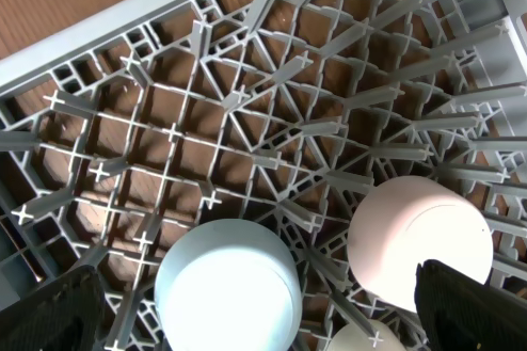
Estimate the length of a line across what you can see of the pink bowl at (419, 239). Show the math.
Physical size ~ 11.4 cm
Edge pixels: (351, 267), (479, 213)
Size in the image = sqrt((479 - 351)**2 + (267 - 213)**2) = 139 px
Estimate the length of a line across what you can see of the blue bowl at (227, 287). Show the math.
Physical size ~ 11.1 cm
Edge pixels: (155, 284), (299, 284)
Size in the image = 299 - 155 = 144 px
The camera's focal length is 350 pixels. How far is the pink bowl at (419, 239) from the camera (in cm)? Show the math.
Distance = focal length * physical size / size in the image = 350 * 11.4 / 139 = 28.7 cm
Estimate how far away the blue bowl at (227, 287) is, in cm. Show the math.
Distance = focal length * physical size / size in the image = 350 * 11.1 / 144 = 27.0 cm
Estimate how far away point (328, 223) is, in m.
0.35
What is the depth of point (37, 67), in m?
0.28
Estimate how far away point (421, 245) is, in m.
0.28
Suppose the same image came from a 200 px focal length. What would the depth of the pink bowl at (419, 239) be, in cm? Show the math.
Distance = focal length * physical size / size in the image = 200 * 11.4 / 139 = 16.4 cm
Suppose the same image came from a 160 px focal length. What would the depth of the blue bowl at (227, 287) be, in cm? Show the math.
Distance = focal length * physical size / size in the image = 160 * 11.1 / 144 = 12.3 cm
